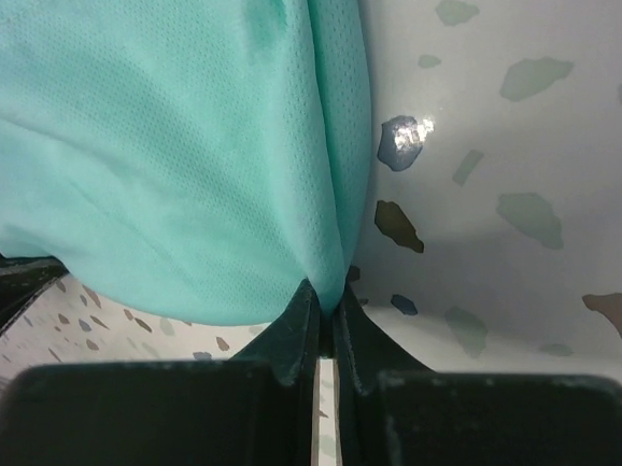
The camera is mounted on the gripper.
Tell me how far into the scene the surface at <42, 259> sits, measured from the camera.
(A) 172 millimeters
(B) 122 millimeters
(C) 87 millimeters
(D) 241 millimeters
(D) 241 millimeters
Tell me how far into the scene the surface at <125, 152> sits, measured from the camera.
(A) 64 millimeters
(B) 96 millimeters
(C) 143 millimeters
(D) 43 millimeters
(C) 143 millimeters
Tell me how far into the scene the surface at <158, 13> sits, measured from the camera.
(A) 34 millimeters
(B) 63 millimeters
(C) 117 millimeters
(D) 218 millimeters
(C) 117 millimeters
Tell me how far into the scene the surface at <160, 0> sits, measured from the camera.
(A) 68 millimeters
(B) 115 millimeters
(B) 115 millimeters
